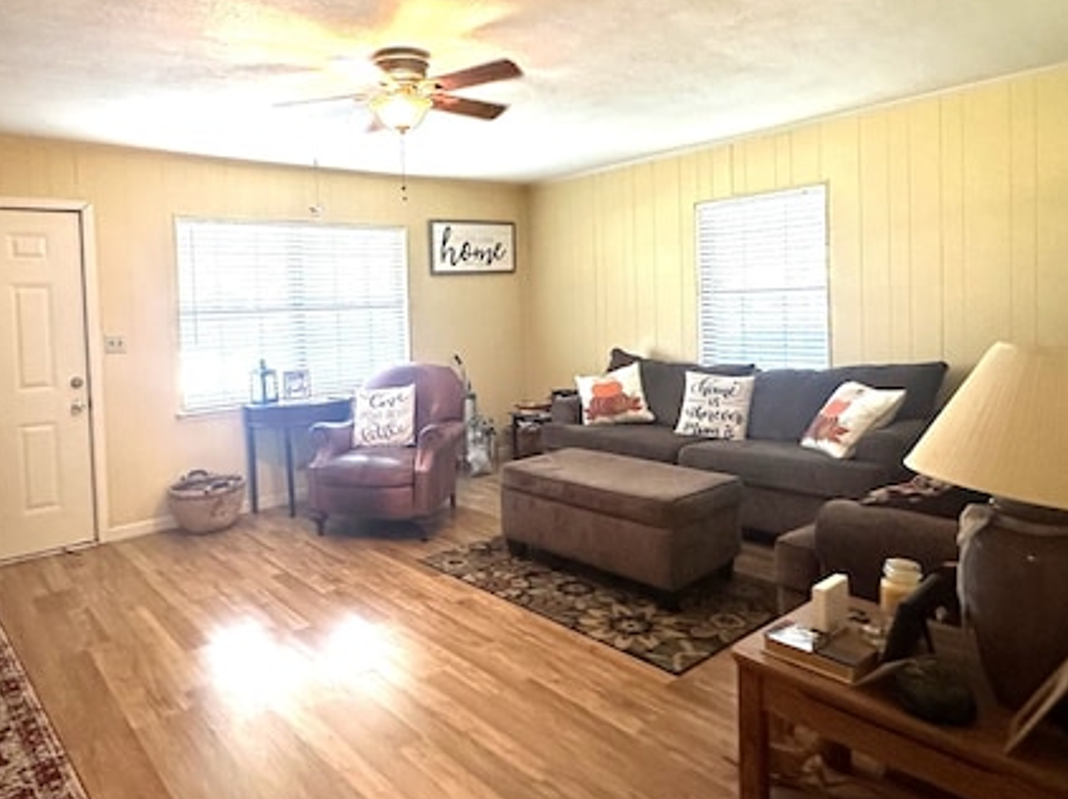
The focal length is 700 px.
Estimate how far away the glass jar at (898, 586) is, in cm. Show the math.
Edges: (900, 558), (888, 622)
Actual size: about 16.6 cm
Size in the image = sqrt((900 - 888)^2 + (622 - 558)^2) = 65 px
Distance = focal length * actual size / size in the image = 700 * 16.6 / 65 = 178.8 cm
